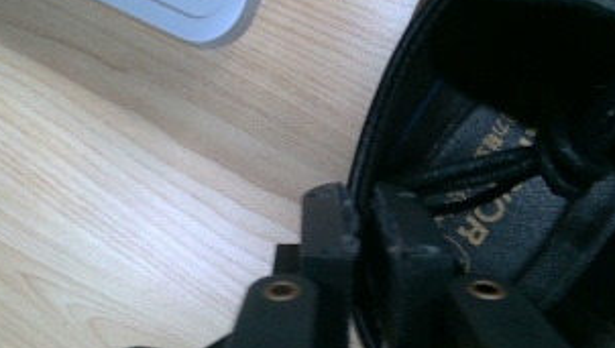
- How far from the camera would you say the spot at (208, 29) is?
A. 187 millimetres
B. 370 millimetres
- A
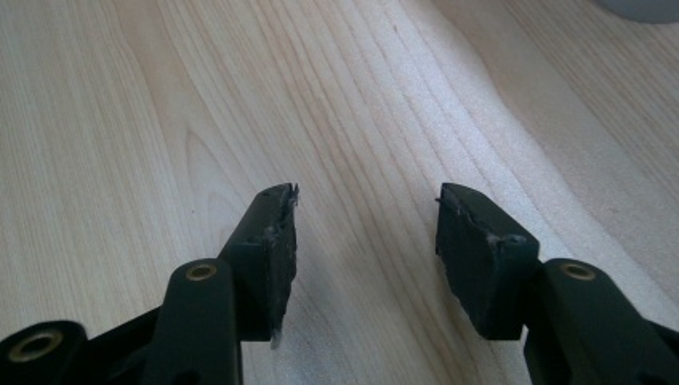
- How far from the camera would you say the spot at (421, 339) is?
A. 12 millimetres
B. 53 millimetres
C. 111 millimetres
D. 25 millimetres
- C
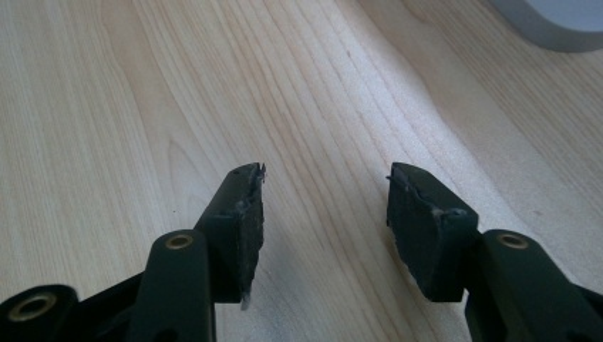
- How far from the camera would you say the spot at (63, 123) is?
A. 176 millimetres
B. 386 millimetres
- A
